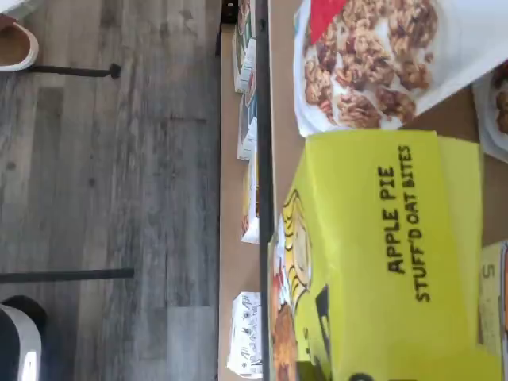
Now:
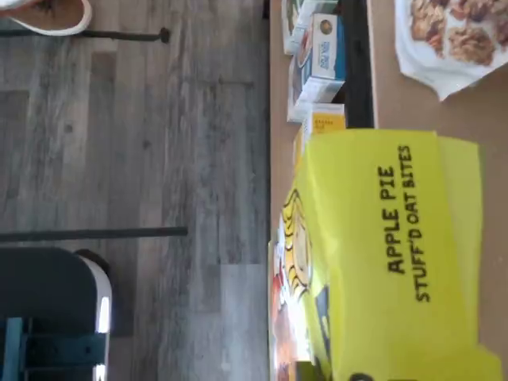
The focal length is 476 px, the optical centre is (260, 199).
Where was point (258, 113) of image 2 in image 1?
[210, 149]
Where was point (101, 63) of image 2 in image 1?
[47, 99]
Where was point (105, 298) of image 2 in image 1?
[32, 352]
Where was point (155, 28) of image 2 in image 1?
[106, 64]
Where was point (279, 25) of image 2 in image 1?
[230, 63]
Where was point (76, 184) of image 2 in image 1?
[16, 224]
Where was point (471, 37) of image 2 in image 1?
[357, 105]
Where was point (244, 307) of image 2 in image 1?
[192, 352]
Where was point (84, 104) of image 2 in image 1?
[28, 141]
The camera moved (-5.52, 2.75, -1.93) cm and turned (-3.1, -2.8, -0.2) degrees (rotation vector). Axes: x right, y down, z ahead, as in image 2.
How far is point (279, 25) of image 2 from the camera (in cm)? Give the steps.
Same point in image 1: (230, 63)
Lens distortion: small
Without the rotation = (230, 63) rotated by (3.1, 2.8, 0.2) degrees = (254, 35)
Shift in x = 254 − 279 = -25 px
Pixels from centre = 254 − 260 = -6 px
Depth = (focal length × move right − pixels from centre × move ahead) / shift = (476 × (-5.52) − (-6) × (-1.93)) / (-25) = (-2627.52 − 11.58) / (-25) = -2639.1 / (-25) = 105.6 cm
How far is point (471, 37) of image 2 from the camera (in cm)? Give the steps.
Same point in image 1: (357, 105)
Lens distortion: small
Without the rotation = (357, 105) rotated by (3.1, 2.8, 0.2) degrees = (383, 77)
Shift in x = 383 − 471 = -88 px
Pixels from centre = 383 − 260 = 123 px
Depth = (focal length × move right − pixels from centre × move ahead) / shift = (476 × (-5.52) − 123 × (-1.93)) / (-88) = (-2627.52 − (-237.39)) / (-88) = -2390.13 / (-88) = 27.2 cm
